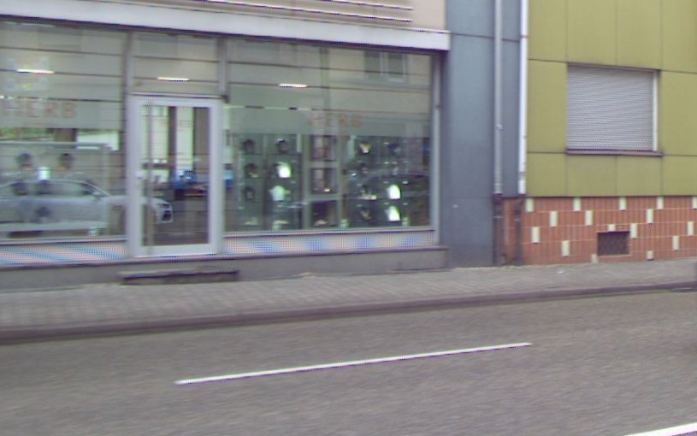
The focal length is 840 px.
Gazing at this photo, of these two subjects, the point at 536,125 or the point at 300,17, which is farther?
the point at 536,125

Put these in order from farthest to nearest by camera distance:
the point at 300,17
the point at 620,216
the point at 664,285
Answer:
the point at 620,216
the point at 300,17
the point at 664,285

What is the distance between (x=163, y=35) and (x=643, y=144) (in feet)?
28.0

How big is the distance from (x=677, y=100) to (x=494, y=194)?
439cm

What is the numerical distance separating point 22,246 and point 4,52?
17.1 metres

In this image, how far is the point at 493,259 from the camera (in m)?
13.7

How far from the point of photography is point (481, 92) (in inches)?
535

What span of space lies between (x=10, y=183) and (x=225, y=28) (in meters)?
3.37

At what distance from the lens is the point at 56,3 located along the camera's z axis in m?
11.6

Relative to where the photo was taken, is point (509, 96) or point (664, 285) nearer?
point (664, 285)

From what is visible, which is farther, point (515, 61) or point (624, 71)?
point (624, 71)

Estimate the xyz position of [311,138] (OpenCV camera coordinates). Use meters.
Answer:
(-0.55, -1.23, 13.70)

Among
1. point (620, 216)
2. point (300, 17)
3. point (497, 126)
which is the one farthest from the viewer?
point (620, 216)

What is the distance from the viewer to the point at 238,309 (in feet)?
32.8

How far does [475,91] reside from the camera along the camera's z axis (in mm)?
13550

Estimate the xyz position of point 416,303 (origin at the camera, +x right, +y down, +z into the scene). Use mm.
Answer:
(856, 1011, 10516)

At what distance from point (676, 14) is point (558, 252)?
4971 millimetres

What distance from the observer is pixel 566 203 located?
47.0 ft

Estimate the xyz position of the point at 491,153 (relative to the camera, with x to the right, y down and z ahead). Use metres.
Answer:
(2.34, -1.02, 13.63)

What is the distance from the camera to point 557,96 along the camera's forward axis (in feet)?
46.2

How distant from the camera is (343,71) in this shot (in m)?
31.3

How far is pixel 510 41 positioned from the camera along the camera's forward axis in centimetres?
1371

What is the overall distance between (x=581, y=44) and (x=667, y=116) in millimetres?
2309
